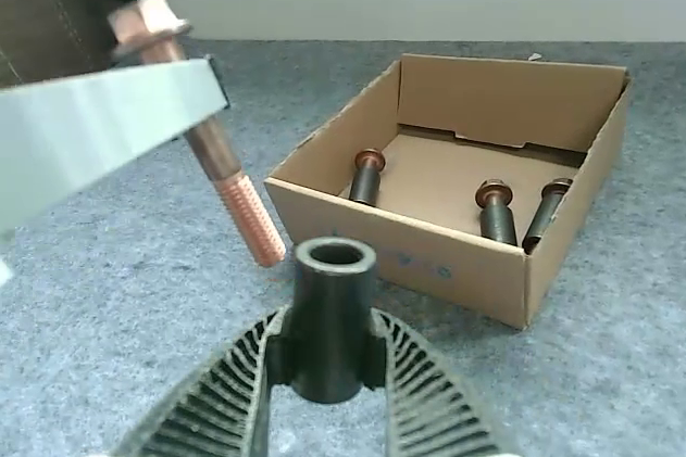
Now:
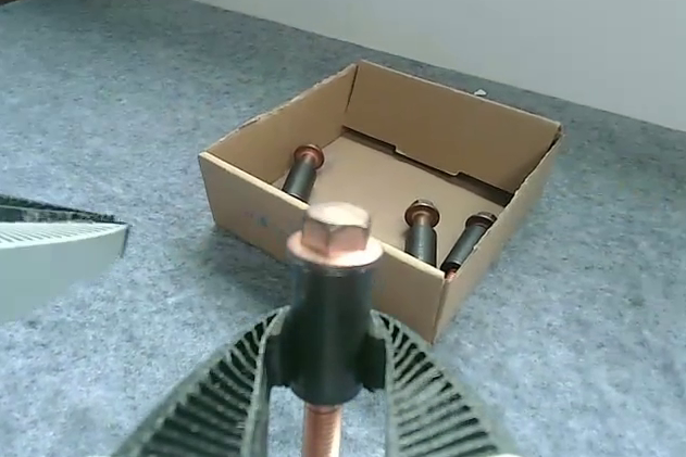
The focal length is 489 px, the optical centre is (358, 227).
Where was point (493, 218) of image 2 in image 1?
[569, 183]
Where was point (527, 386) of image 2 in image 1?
[641, 355]
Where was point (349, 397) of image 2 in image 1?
on the gripper
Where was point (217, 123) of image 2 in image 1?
[279, 148]
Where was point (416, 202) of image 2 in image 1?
[485, 183]
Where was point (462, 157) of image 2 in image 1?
[525, 127]
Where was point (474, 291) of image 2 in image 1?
[563, 263]
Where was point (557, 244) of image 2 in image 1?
[649, 197]
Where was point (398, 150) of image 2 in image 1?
[458, 135]
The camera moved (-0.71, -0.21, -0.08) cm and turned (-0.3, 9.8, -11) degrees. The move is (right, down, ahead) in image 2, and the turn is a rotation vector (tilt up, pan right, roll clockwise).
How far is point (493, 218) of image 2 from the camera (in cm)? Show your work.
Match in image 1: (569, 183)
Lens distortion: small
Without the rotation = (569, 183) rotated by (0.3, -9.8, 11) degrees = (481, 214)
Parallax in x = 481 - 493 = -12 px
Pixels from centre = 481 - 358 = 123 px
Depth = (focal length * move right - pixels from centre * move ahead) / parallax = (489 * (-0.71) - 123 * (-0.08)) / (-12) = (-347.19 - (-9.84)) / (-12) = -337.35 / (-12) = 28.1 cm
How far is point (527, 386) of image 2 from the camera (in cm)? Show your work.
Match in image 1: (641, 355)
Lens distortion: small
Without the rotation = (641, 355) rotated by (0.3, -9.8, 11) degrees = (512, 383)
Parallax in x = 512 - 527 = -15 px
Pixels from centre = 512 - 358 = 154 px
Depth = (focal length * move right - pixels from centre * move ahead) / parallax = (489 * (-0.71) - 154 * (-0.08)) / (-15) = (-347.19 - (-12.32)) / (-15) = -334.87 / (-15) = 22.3 cm
